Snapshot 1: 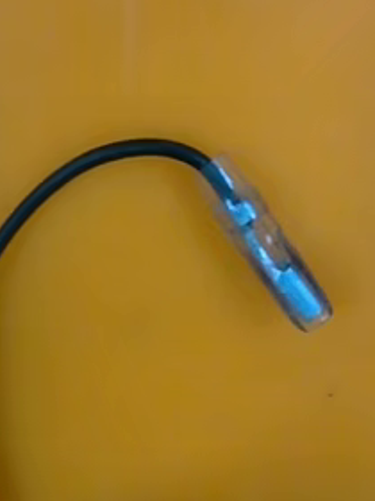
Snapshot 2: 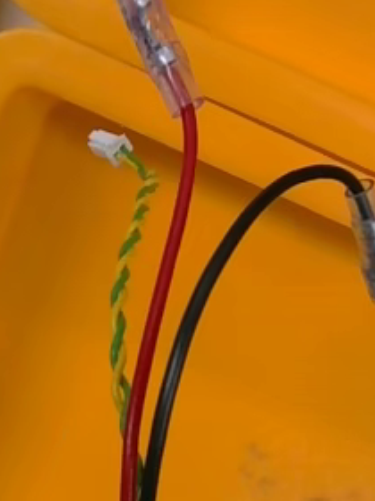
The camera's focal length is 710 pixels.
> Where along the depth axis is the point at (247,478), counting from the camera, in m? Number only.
0.292
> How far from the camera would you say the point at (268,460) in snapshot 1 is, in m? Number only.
0.094
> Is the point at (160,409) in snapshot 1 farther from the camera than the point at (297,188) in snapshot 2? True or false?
false
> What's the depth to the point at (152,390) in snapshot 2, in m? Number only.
0.283
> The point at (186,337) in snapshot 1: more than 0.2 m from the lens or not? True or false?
false
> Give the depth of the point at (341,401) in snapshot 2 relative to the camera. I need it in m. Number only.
0.286
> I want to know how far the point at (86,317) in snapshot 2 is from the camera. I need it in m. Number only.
0.276
